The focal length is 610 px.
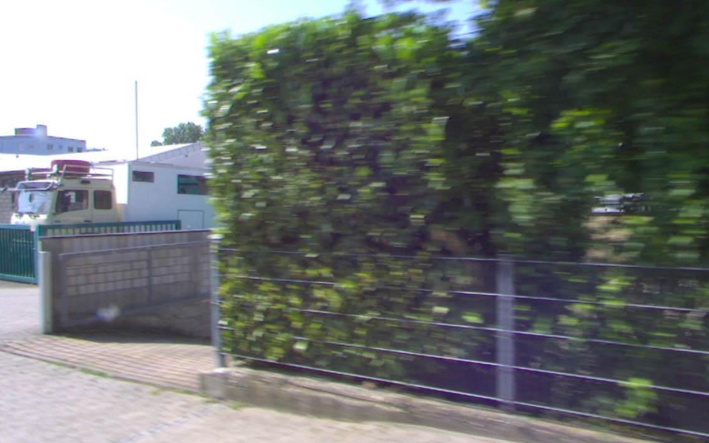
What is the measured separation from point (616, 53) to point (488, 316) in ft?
5.66

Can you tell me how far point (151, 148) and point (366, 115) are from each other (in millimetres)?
31398

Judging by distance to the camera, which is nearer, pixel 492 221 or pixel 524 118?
pixel 524 118

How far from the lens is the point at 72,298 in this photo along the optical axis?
333 inches

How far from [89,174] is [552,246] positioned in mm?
19107

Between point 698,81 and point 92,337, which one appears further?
point 92,337

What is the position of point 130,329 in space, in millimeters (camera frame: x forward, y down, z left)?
(9094, 1491, 3175)

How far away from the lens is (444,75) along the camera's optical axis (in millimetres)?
3763

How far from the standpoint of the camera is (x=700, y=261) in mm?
2948

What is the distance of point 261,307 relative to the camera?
187 inches

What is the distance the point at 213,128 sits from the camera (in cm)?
500

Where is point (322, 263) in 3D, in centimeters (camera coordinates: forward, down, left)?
(434, 29, 22)

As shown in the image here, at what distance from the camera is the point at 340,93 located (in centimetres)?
417

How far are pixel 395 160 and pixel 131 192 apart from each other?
16514 mm

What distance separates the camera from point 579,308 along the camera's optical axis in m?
3.31

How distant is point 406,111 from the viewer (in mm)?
3703

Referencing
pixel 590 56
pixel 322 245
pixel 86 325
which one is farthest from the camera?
pixel 86 325

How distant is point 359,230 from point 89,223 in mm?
15178

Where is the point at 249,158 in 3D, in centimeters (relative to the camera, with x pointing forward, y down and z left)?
(466, -45, 77)

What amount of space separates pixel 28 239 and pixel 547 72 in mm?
16817

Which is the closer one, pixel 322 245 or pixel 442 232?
pixel 442 232

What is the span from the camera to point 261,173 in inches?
180

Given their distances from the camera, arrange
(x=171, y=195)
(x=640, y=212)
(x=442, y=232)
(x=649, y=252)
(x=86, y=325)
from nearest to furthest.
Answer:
(x=649, y=252)
(x=640, y=212)
(x=442, y=232)
(x=86, y=325)
(x=171, y=195)
